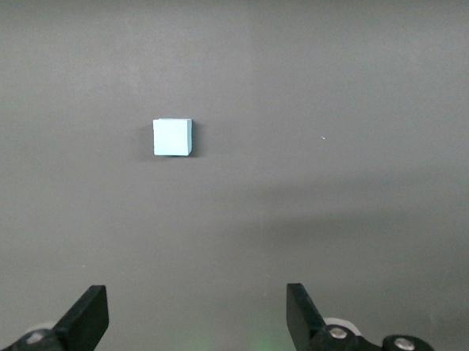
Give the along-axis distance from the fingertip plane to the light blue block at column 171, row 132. ~14.4 inches
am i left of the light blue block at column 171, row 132 No
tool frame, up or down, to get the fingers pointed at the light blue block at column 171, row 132 Up
